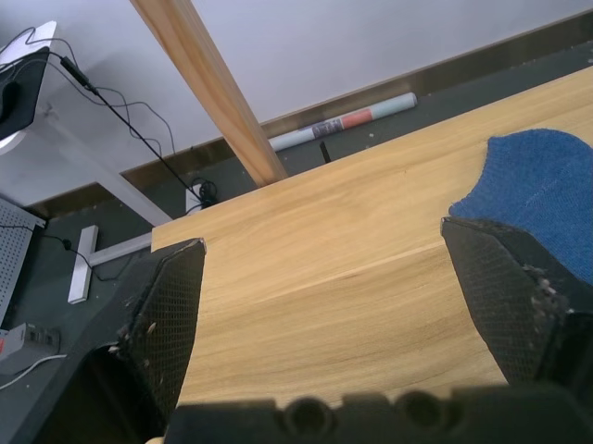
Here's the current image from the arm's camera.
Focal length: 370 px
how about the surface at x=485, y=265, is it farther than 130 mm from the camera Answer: No.
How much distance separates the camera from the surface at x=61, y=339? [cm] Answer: 111.3 cm.
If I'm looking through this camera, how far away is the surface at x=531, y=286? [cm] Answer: 6.8 cm.
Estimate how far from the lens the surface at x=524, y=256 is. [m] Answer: 0.073 m.
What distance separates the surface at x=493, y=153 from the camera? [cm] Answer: 26.4 cm.
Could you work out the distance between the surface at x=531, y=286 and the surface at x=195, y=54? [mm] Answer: 225 mm.
